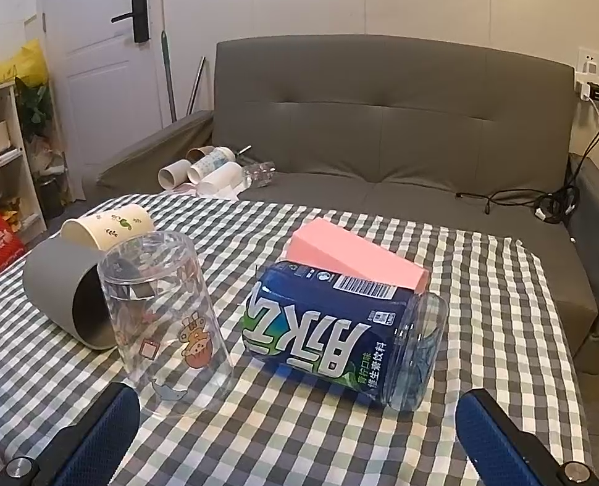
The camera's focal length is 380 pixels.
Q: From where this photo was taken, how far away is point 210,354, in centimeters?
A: 20.8 cm
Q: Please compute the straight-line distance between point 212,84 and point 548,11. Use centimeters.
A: 119.4 cm
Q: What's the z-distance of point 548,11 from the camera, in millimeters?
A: 807 mm
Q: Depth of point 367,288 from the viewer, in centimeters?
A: 20.8 cm
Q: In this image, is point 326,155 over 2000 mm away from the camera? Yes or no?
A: no
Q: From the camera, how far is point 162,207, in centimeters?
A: 48.6 cm
